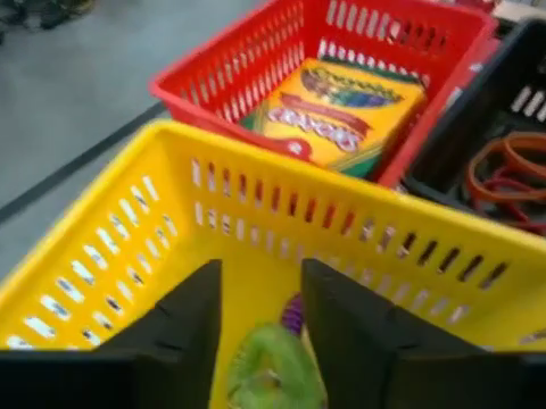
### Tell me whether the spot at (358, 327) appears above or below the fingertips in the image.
below

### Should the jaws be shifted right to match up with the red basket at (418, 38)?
yep

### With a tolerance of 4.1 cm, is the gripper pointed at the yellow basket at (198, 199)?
yep

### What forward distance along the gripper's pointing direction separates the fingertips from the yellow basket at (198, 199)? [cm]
5.8 cm

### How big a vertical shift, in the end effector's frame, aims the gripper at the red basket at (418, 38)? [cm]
up: 7.6 cm

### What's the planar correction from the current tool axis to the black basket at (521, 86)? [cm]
right: 17.3 cm / up: 4.9 cm

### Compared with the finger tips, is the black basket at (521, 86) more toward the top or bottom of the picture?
top

